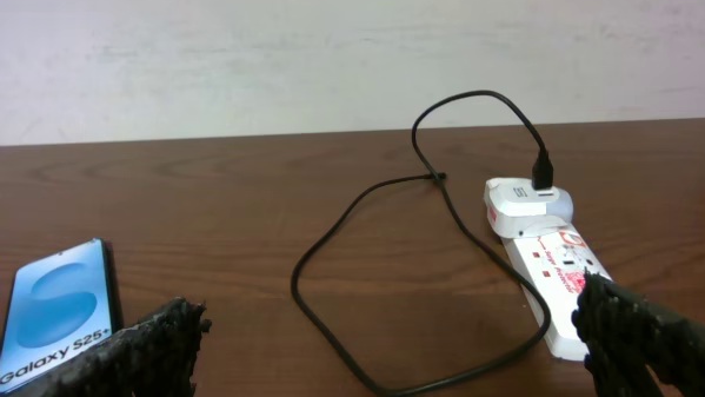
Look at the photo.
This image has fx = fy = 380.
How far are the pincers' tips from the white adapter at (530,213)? 26.6 cm
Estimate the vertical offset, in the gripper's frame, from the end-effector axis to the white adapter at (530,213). 8.7 cm down
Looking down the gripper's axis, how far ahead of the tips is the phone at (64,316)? 16.2 cm
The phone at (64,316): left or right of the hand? left
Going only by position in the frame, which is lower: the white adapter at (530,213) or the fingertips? the fingertips
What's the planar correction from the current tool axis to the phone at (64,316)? 25.3 cm left, 15.6 cm down
